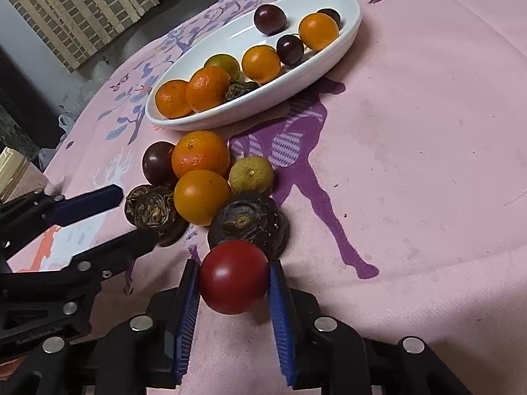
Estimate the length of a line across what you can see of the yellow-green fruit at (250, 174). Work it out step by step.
True size ≈ 2.7 cm
Opposite edges: (229, 174), (274, 174)
Apparent size = 274 − 229 = 45 px
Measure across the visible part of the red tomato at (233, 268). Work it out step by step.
True size ≈ 3.1 cm
Opposite edges: (233, 240), (233, 314)
Apparent size = 314 − 240 = 74 px
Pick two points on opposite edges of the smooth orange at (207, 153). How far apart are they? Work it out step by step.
True size ≈ 4.2 cm
Opposite edges: (172, 155), (229, 152)
Apparent size = √((229 − 172)² + (155 − 152)²) = 57 px
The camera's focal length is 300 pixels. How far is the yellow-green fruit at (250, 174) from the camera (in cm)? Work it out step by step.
Distance from the camera = focal length × true size / apparent size = 300 × 2.7 / 45 = 18.0 cm
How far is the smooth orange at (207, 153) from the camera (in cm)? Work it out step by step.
Distance from the camera = focal length × true size / apparent size = 300 × 4.2 / 57 = 22.1 cm
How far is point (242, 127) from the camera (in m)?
0.240
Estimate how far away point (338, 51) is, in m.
0.197
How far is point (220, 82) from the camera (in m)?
0.239
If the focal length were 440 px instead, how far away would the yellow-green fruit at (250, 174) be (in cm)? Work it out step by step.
Distance from the camera = focal length × true size / apparent size = 440 × 2.7 / 45 = 26.4 cm
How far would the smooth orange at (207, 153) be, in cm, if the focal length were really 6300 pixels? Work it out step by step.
Distance from the camera = focal length × true size / apparent size = 6300 × 4.2 / 57 = 464.2 cm
